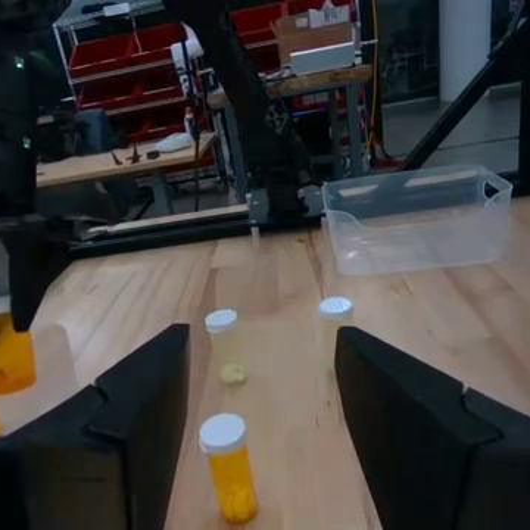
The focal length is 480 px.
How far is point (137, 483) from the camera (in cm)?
6.5
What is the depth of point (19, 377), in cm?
34.9
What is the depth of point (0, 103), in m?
0.335
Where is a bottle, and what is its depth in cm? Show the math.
Position in the image: (223, 443)
Edges: (210, 472), (250, 466)
Span in pixels = √((250 - 210)² + (472 - 466)²) = 40 px
Real span ≈ 2.3 cm
Distance from the camera = focal length · real span / span in pixels = 480 · 2.3 / 40 = 27.6 cm
